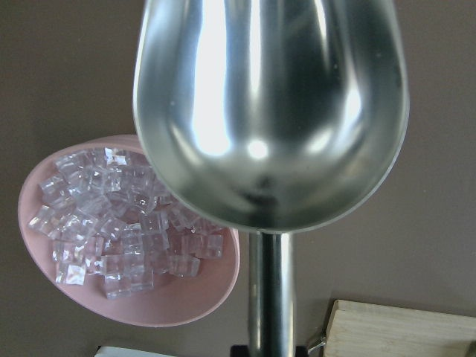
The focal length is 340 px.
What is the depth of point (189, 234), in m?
0.36
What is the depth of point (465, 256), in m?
0.37
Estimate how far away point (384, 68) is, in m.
0.13
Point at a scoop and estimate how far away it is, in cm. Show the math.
Position in the image: (271, 103)
Edges: (161, 178), (384, 178)
Size in the image = 384 - 161 = 223 px
Real size: about 8.3 cm
Distance = focal length * real size / size in the image = 340 * 8.3 / 223 = 12.7 cm
